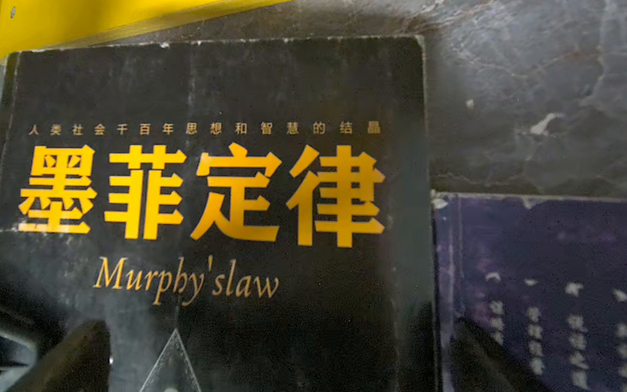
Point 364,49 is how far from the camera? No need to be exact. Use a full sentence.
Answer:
Measured from the camera, point 364,49 is 11cm away.
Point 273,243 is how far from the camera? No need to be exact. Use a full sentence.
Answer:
Measured from the camera, point 273,243 is 11cm away.
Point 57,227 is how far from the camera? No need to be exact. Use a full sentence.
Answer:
Measured from the camera, point 57,227 is 12cm away.
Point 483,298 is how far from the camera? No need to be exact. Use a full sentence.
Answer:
Measured from the camera, point 483,298 is 10cm away.
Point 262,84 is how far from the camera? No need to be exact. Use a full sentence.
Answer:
Measured from the camera, point 262,84 is 12cm away.
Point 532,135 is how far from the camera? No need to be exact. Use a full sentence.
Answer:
Measured from the camera, point 532,135 is 11cm away.
